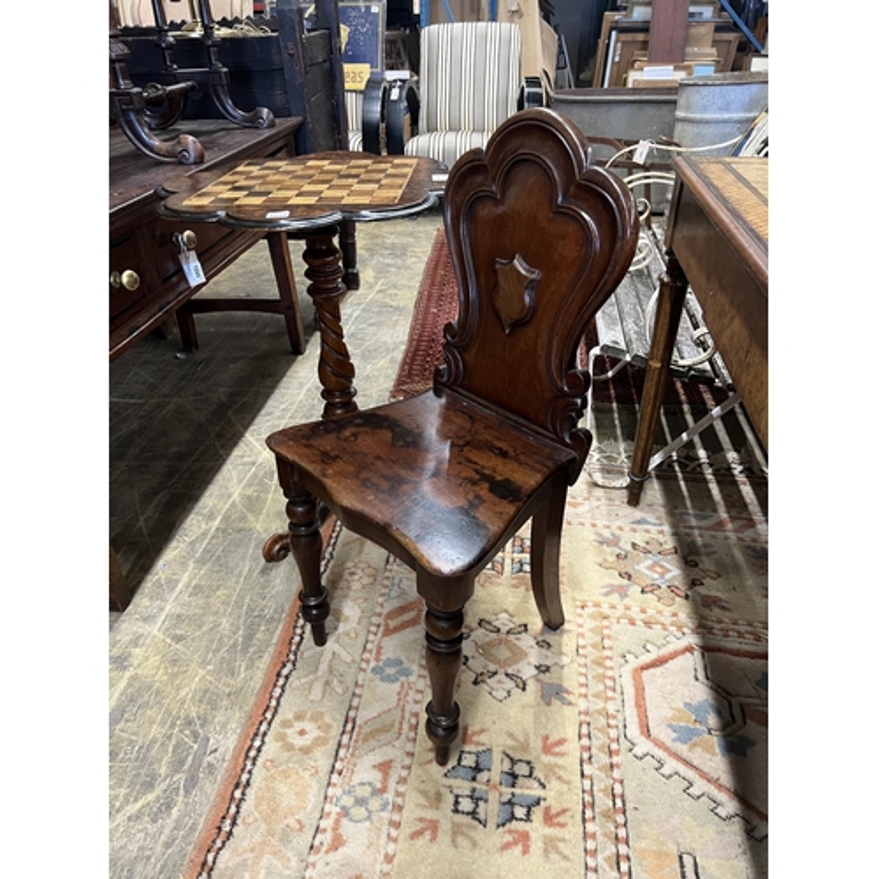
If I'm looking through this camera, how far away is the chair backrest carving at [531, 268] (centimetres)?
107.2cm
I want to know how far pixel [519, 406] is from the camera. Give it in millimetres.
1160mm
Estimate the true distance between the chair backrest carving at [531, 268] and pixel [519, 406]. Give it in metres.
0.197m
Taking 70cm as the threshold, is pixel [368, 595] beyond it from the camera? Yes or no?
yes
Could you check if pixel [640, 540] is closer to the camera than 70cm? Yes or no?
no
